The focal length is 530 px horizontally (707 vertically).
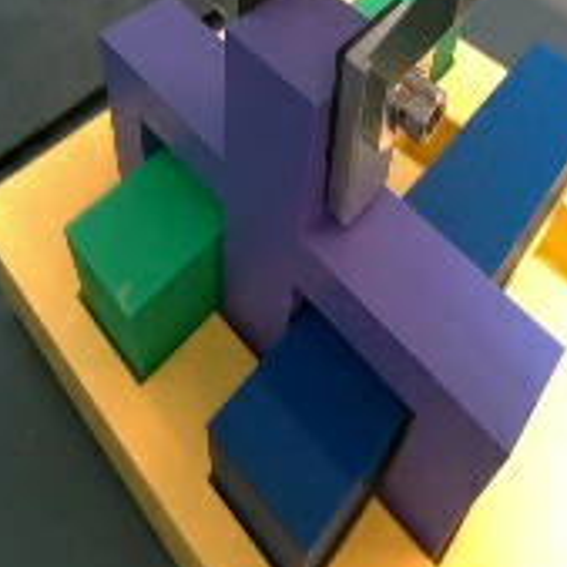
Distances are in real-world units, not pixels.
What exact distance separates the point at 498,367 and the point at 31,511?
0.179 meters

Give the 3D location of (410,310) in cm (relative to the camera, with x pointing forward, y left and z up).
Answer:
(13.4, -3.2, -0.5)

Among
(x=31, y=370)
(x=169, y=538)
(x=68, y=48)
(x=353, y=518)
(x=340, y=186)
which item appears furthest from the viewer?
(x=68, y=48)

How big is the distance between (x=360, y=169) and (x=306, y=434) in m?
0.053

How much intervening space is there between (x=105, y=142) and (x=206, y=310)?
0.082 m

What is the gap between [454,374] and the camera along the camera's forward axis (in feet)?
0.415

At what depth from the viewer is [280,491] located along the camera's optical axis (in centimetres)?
13.2

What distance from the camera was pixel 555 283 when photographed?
20.6 centimetres

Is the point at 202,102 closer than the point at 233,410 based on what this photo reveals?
No

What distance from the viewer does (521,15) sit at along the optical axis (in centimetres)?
39.4

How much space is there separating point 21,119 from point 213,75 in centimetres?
17.9

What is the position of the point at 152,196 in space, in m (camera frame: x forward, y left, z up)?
(0.181, 0.045, 0.023)

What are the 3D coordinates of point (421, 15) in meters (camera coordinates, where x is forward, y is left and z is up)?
(0.104, -0.028, 0.040)

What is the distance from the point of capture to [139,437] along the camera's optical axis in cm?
17.0

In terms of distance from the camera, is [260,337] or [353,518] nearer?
[353,518]

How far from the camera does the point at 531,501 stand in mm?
166

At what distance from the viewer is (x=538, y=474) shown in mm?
170

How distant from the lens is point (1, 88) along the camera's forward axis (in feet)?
0.941

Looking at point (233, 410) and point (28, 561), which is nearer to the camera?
point (233, 410)

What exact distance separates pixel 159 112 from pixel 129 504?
0.119 metres

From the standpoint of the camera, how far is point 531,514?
16.3 cm

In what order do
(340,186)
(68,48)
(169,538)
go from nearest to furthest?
(340,186) → (169,538) → (68,48)
